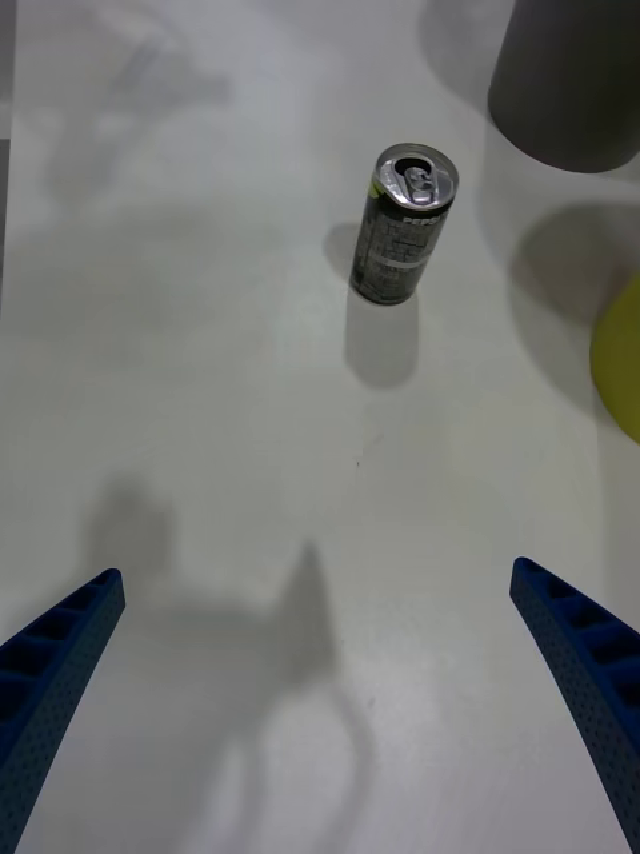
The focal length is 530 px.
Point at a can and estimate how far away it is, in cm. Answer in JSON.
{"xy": [407, 203], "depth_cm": 30.4}
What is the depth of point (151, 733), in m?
0.279
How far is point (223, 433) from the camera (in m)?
0.345
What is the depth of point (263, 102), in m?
0.459
